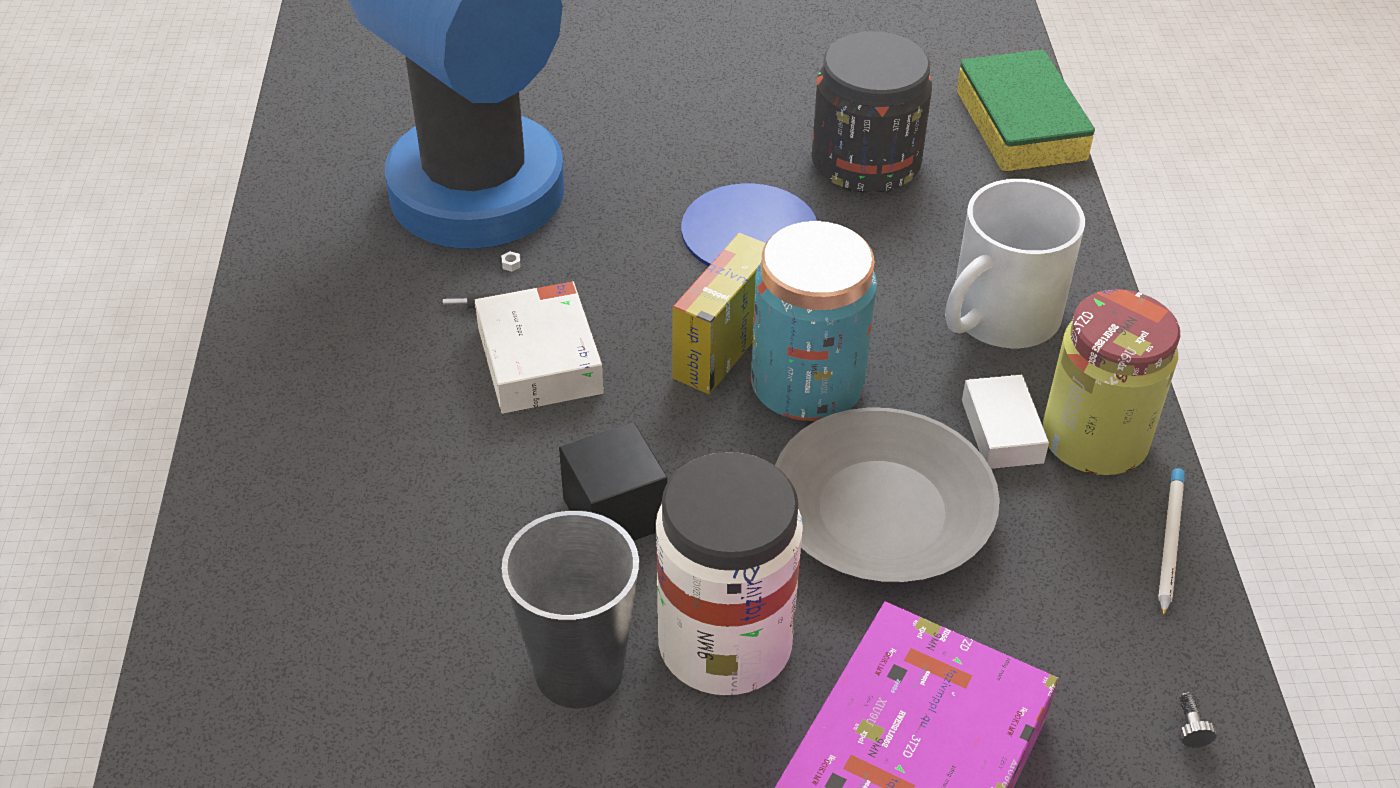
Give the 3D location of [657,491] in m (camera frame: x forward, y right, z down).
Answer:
(0.953, -0.026, 0.059)

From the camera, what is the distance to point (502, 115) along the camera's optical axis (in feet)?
3.682

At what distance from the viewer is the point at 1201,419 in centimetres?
190.0

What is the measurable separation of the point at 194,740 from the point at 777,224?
1.817ft

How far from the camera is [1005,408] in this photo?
1.028 metres

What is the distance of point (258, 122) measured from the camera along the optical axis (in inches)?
49.90

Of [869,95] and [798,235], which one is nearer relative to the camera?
[798,235]

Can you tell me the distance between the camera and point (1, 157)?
7.309 feet

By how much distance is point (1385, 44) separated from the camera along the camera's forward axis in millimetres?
2451

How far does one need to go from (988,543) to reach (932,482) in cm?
5.5

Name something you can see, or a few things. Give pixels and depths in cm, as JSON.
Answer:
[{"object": "jar", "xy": [871, 111], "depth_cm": 115.4}, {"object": "box", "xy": [716, 316], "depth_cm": 101.9}]

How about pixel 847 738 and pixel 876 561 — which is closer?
pixel 847 738

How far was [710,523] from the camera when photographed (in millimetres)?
820

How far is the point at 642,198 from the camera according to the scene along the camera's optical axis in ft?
3.956

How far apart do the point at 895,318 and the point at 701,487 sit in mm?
328

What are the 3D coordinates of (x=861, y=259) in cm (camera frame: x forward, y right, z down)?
(98.5, 10.0, -8.4)

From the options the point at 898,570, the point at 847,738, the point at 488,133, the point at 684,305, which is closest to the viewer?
the point at 847,738

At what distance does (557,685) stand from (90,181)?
5.216 ft
